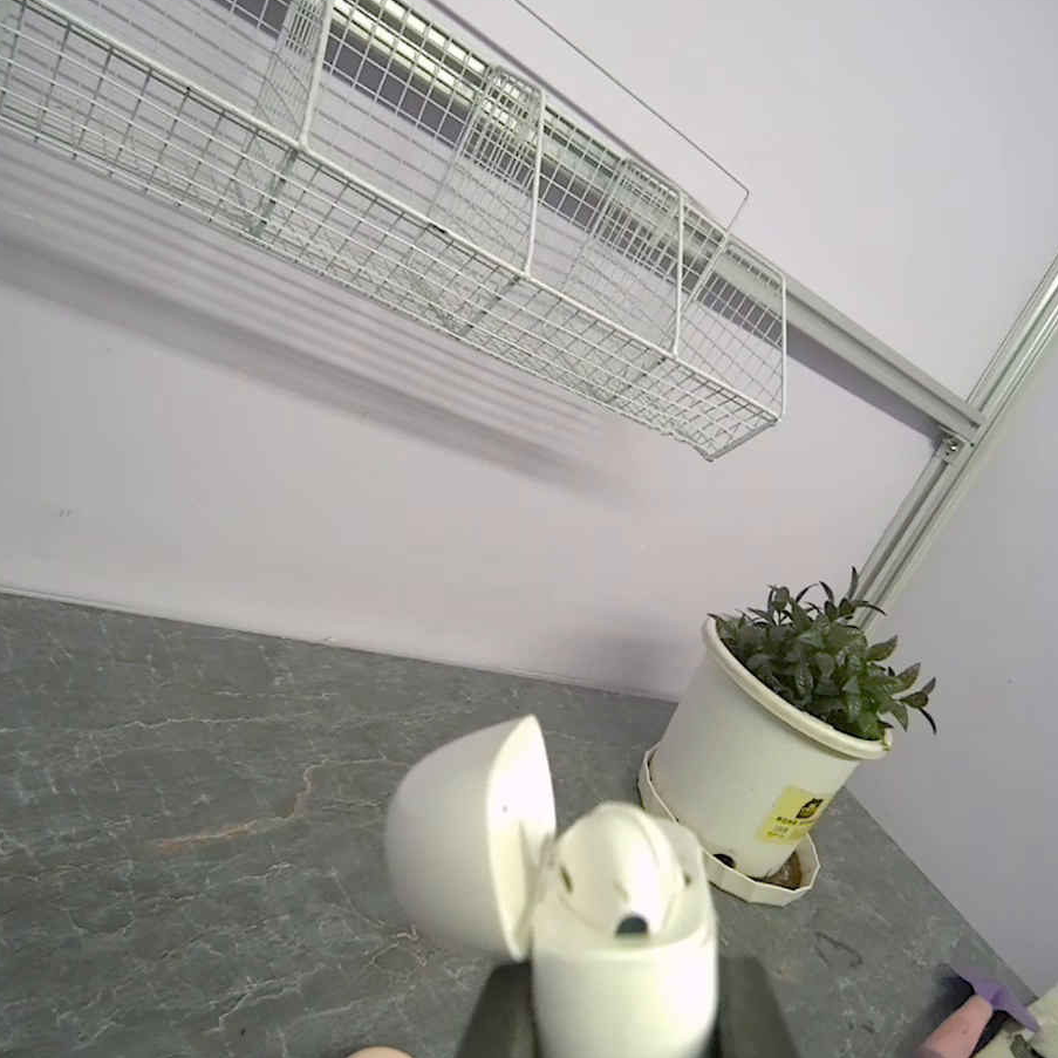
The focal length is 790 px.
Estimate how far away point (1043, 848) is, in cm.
77.0
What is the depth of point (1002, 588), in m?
0.850
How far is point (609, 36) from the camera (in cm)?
50.8
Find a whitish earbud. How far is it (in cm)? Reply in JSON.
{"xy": [620, 868], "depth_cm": 8.4}
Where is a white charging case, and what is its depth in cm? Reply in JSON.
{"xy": [626, 1038], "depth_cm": 7.8}
